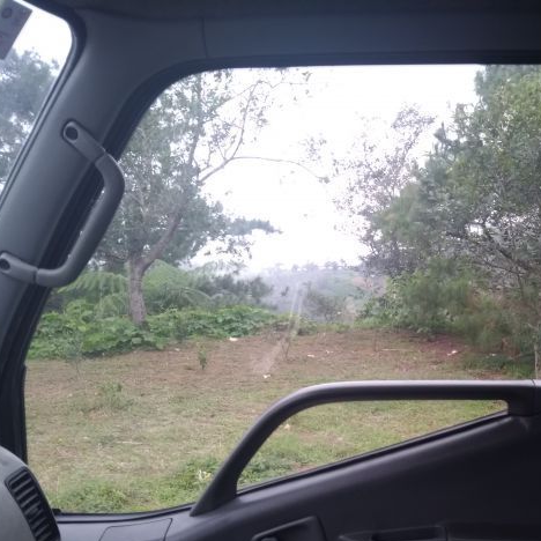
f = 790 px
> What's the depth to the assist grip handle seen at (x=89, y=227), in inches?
around 46.0in
